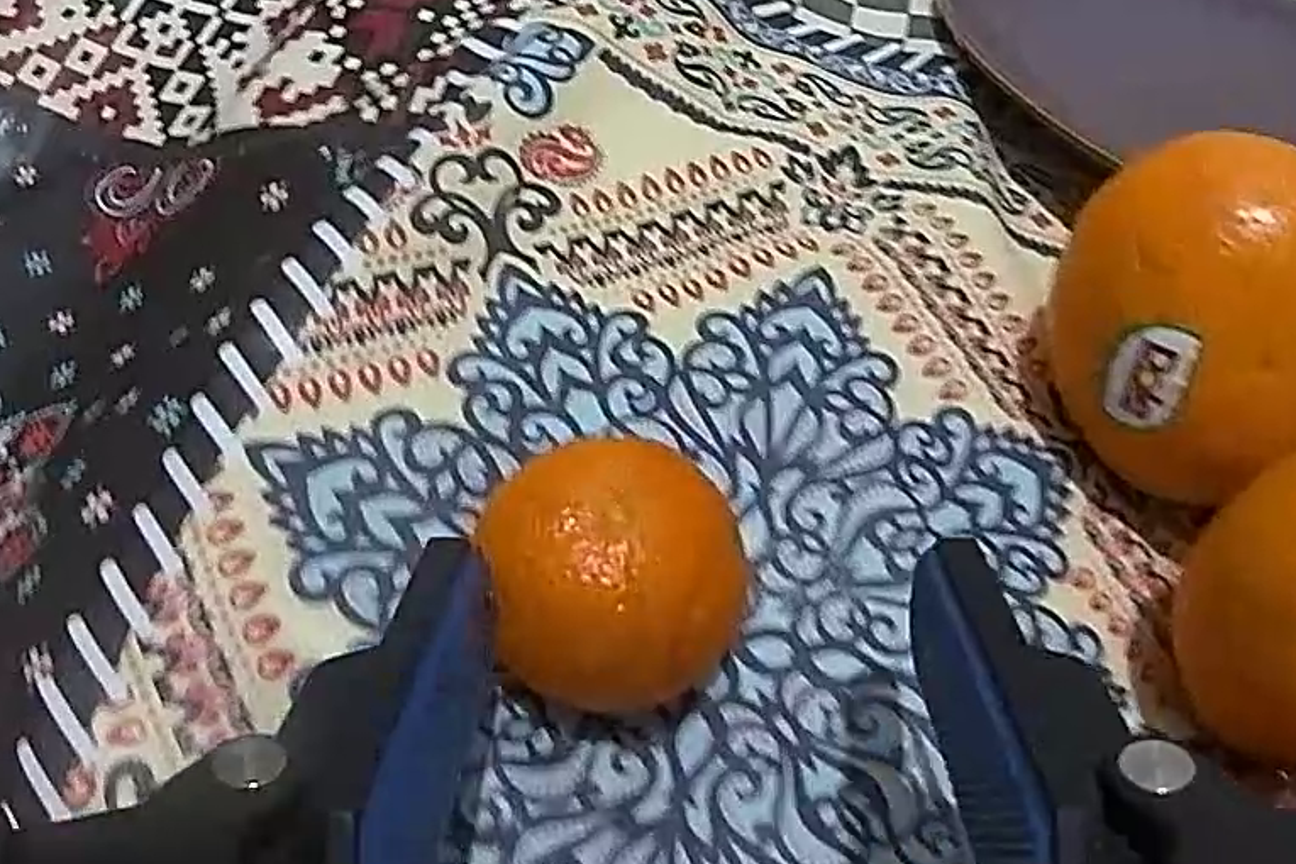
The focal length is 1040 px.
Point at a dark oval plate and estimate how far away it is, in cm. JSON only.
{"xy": [1132, 46], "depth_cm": 28.5}
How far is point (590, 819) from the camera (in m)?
0.122
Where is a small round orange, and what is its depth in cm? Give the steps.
Pixel: (605, 542)
Edges: (587, 437), (642, 710)
Size in the image = √((642 - 587)² + (710 - 437)²) = 278 px
True size ≈ 3.6 cm
Depth = focal length · true size / size in the image = 1040 · 3.6 / 278 = 13.5 cm
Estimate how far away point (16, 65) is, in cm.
22.6
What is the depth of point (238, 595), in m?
0.129
